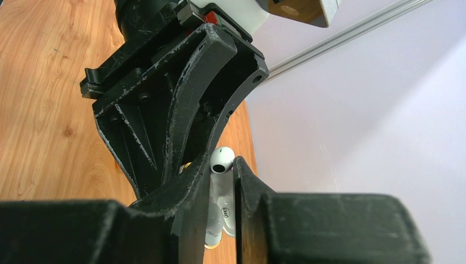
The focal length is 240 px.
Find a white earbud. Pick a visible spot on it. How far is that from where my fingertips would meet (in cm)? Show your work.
Where the fingertips would meet: pixel (221, 159), depth: about 14.9 cm
White earbud: pixel (222, 157), depth: about 13.4 cm
Forward = object depth - fingertip depth = 13.4 - 14.9 = -1.5 cm
Right of the fingertips: about 0.1 cm
Down from the fingertips: about -0.3 cm
Straight-line distance = sqrt(forward^2 + right^2 + down^2) = sqrt((-1.5)^2 + 0.1^2 + (-0.3)^2) = 1.5 cm
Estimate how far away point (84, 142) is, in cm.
35.8
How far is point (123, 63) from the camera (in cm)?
13.5
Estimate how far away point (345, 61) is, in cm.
75.5
